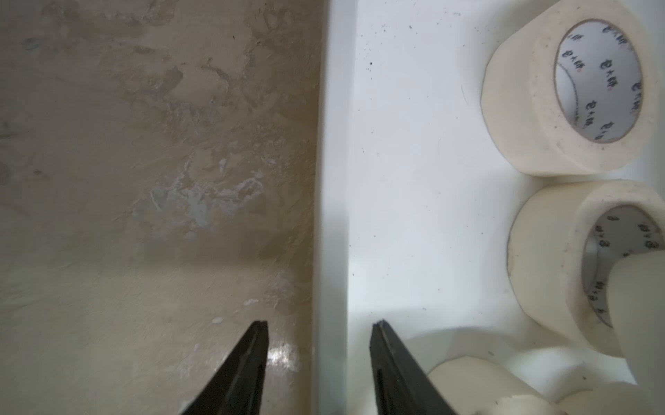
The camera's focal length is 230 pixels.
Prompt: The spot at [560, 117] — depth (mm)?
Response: Around 146mm

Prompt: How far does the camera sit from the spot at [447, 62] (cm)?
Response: Around 17.0cm

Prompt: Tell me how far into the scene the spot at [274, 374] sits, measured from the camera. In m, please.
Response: Around 0.149m

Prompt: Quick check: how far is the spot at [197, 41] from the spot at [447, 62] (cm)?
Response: Around 17.2cm

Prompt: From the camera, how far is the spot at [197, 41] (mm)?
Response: Around 147mm

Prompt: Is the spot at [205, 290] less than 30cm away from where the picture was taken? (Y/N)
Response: Y

